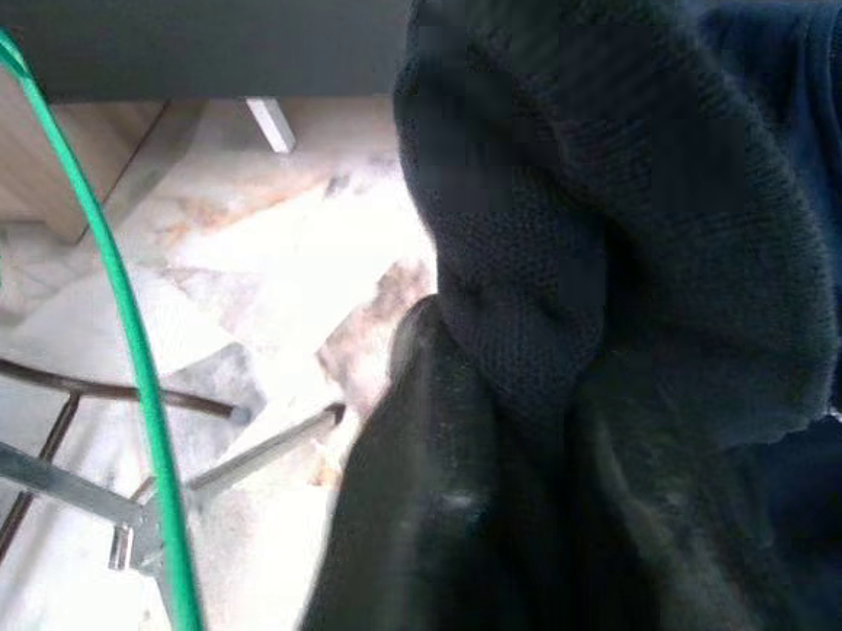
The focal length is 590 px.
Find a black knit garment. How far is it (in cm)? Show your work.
Position in the image: (599, 183)
Endpoints: (435, 237), (775, 144)
Size in the image = √((775 - 435)² + (237 - 144)²) = 352 px
Physical size ≈ 3.9 cm
Distance from the camera = focal length × physical size / size in the image = 590 × 3.9 / 352 = 6.5 cm
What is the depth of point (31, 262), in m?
1.061
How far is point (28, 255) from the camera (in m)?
1.075
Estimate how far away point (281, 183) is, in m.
1.110
